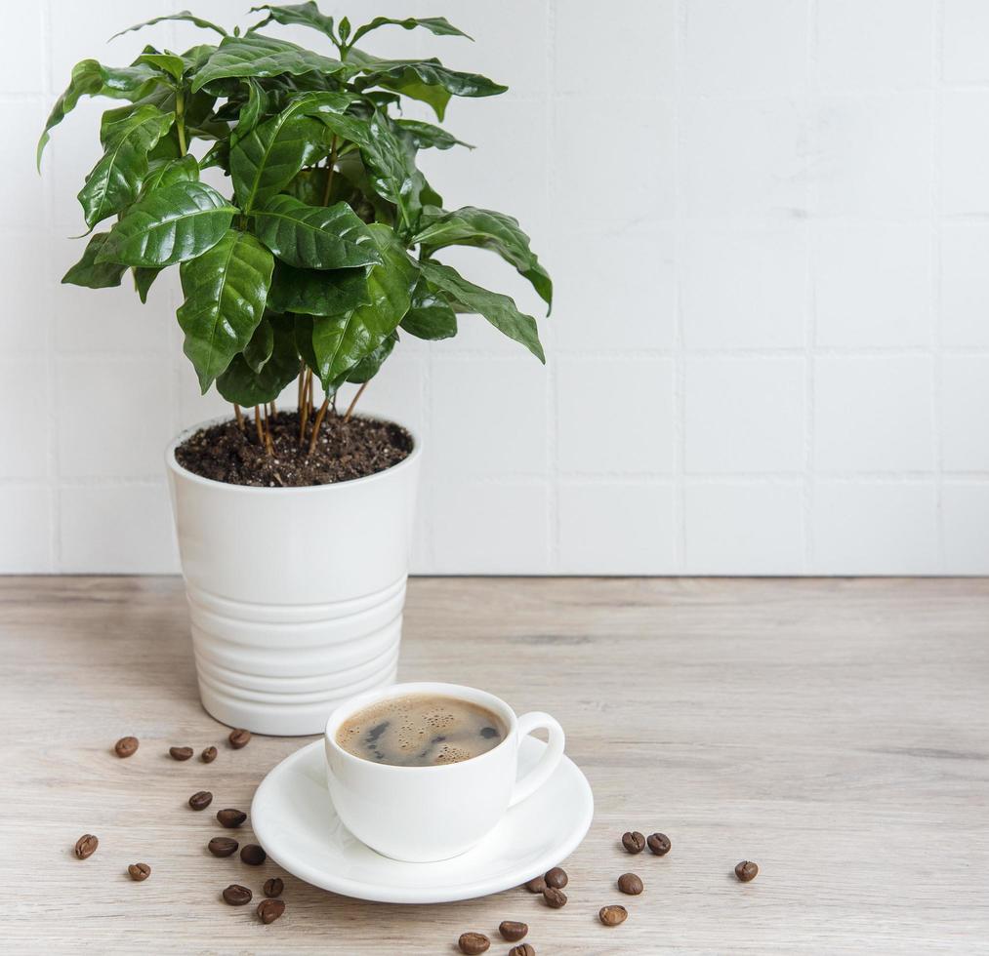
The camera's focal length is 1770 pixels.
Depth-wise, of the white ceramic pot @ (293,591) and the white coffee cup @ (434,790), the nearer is the white coffee cup.
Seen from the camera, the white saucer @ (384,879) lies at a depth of 29.7in.
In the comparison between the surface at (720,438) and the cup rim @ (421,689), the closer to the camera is the cup rim @ (421,689).
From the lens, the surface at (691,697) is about 36.7in away.
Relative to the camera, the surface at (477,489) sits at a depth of 43.2in.
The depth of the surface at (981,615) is 40.8in.
